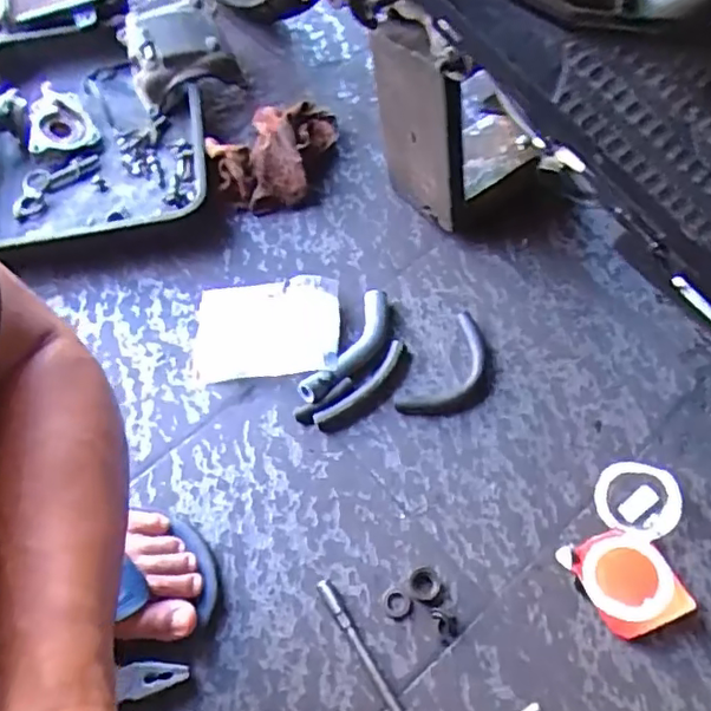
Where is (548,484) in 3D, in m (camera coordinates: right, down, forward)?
(0.178, 0.119, 0.622)

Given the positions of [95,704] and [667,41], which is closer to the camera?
[95,704]

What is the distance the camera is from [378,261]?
0.726 m

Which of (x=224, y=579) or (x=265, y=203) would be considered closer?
(x=224, y=579)

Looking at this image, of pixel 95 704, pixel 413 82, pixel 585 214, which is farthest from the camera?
pixel 585 214

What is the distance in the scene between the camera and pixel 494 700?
1.765ft

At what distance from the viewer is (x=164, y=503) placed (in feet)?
2.057

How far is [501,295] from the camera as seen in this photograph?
71.6cm

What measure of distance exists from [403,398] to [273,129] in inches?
13.88

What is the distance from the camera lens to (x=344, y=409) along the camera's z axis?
0.655 m

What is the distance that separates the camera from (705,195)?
36.6cm

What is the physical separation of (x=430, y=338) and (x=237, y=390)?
20.3 centimetres

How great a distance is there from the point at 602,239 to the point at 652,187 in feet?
1.260

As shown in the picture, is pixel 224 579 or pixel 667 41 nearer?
pixel 667 41

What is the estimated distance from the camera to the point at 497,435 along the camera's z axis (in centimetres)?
64.3

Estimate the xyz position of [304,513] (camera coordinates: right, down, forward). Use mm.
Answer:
(-47, 144, 615)

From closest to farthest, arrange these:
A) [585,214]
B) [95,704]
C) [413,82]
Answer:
[95,704] < [413,82] < [585,214]

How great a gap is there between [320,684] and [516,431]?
11.17 inches

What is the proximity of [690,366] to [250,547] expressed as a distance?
1.493 feet

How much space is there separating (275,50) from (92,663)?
859mm

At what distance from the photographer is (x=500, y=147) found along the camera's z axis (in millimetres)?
761

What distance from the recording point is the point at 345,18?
0.832 metres

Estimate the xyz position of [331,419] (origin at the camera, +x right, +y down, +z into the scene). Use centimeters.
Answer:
(-2.4, 6.2, 65.2)
